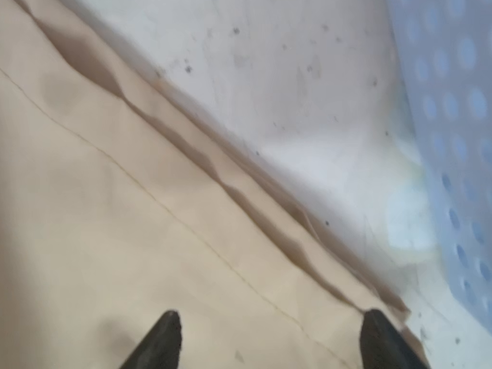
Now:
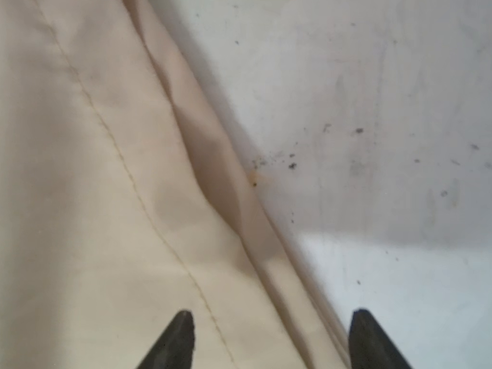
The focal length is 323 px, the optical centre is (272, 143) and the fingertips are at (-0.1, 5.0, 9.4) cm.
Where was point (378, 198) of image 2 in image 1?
[260, 82]
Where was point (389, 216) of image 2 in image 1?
[271, 95]
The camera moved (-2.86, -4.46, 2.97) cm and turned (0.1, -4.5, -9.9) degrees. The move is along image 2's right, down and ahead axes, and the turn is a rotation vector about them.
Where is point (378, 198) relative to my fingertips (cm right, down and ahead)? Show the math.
Match in image 1: (260, 82)
Lens distortion: small
With the camera's turn undone = (260, 82) rotated by (-0.1, 4.5, 9.9) degrees = (296, 84)
Parallax in y = 84 - 198 = -114 px
Pixels from centre = 84 - 143 = -59 px
Depth = (focal length × move down - pixels from centre × move ahead) / parallax = (323 × (-4.46) - (-59) × 2.97) / (-114) = (-1440.58 - (-175.23)) / (-114) = -1265.35 / (-114) = 11.1 cm
Right of the camera = (x - centre x) × depth / focal length = (378 - 272) × 11.1 / 323 = 3.6 cm
Down from the camera = (y - centre y) × depth / focal length = (198 - 143) × 11.1 / 323 = 1.9 cm
Offset = (right, down, depth) - fingertips = (3.6, 1.9, 11.1) - (-0.1, 5.0, 9.4) = (3.7, -3.1, 1.7) cm
Between the fingers? no
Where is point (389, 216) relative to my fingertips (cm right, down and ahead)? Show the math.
Match in image 1: (271, 95)
Lens distortion: small
With the camera's turn undone = (271, 95) rotated by (-0.1, 4.5, 9.9) degrees = (305, 98)
Parallax in y = 98 - 216 = -118 px
Pixels from centre = 98 - 143 = -45 px
Depth = (focal length × move down - pixels from centre × move ahead) / parallax = (323 × (-4.46) - (-45) × 2.97) / (-118) = (-1440.58 - (-133.65)) / (-118) = -1306.93 / (-118) = 11.1 cm
Right of the camera = (x - centre x) × depth / focal length = (389 - 272) × 11.1 / 323 = 4.0 cm
Down from the camera = (y - centre y) × depth / focal length = (216 - 143) × 11.1 / 323 = 2.5 cm
Offset = (right, down, depth) - fingertips = (4.0, 2.5, 11.1) - (-0.1, 5.0, 9.4) = (4.1, -2.5, 1.7) cm
Between the fingers? no
